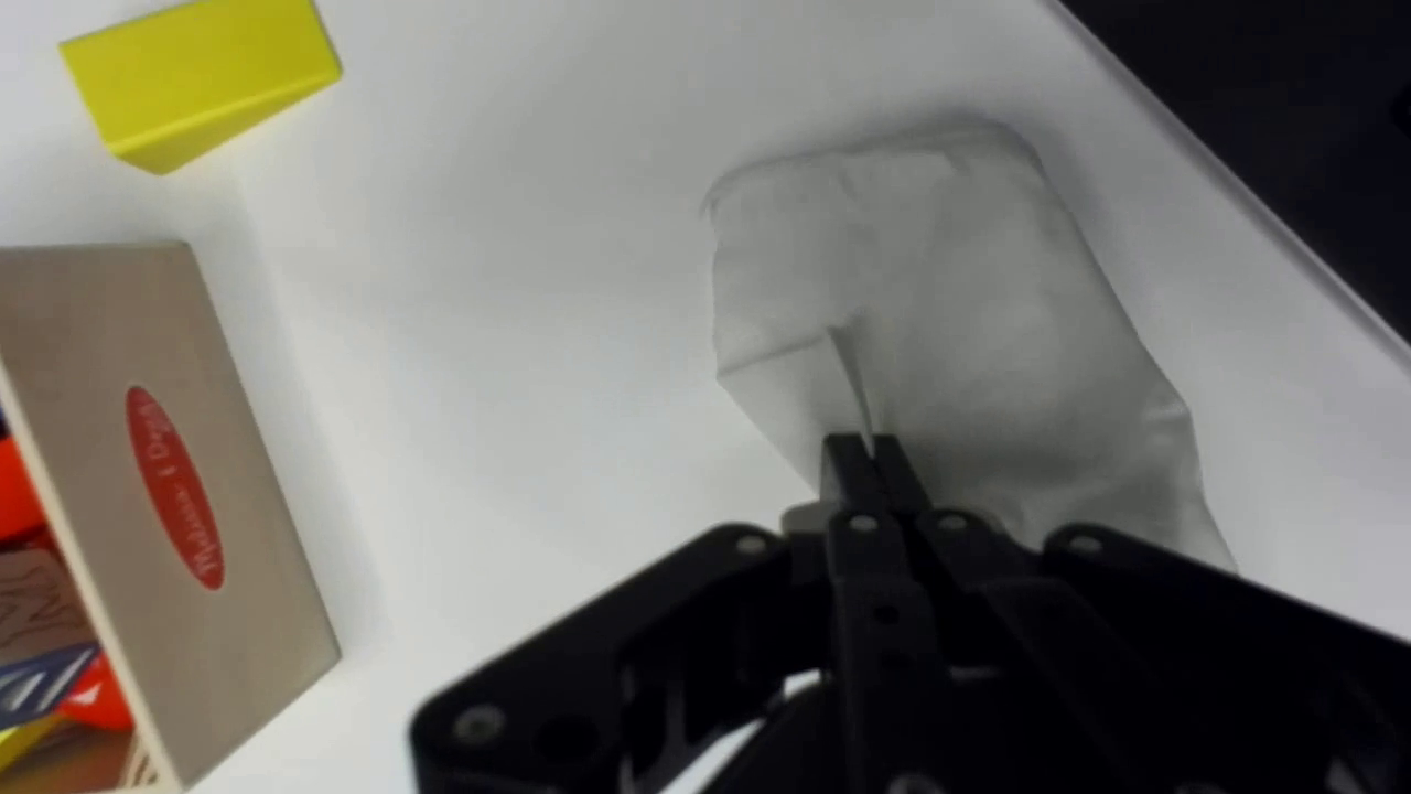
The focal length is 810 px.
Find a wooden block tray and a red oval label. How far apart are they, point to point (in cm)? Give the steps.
Wooden block tray: at (237, 529), depth ≈ 22.2 cm
Red oval label: at (174, 486), depth ≈ 20.5 cm
Offset across the image ≈ 1.5 cm
Depth offset = 22.2 - 20.5 = 1.7 cm
Straight-line distance = sqrt(offset across the image^2 + depth offset^2) = sqrt(1.5^2 + 1.7^2) = 2.3 cm
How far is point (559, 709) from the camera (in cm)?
8.8
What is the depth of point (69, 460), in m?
0.180
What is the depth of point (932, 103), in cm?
18.9
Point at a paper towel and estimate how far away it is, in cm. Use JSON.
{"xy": [992, 309], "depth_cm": 16.9}
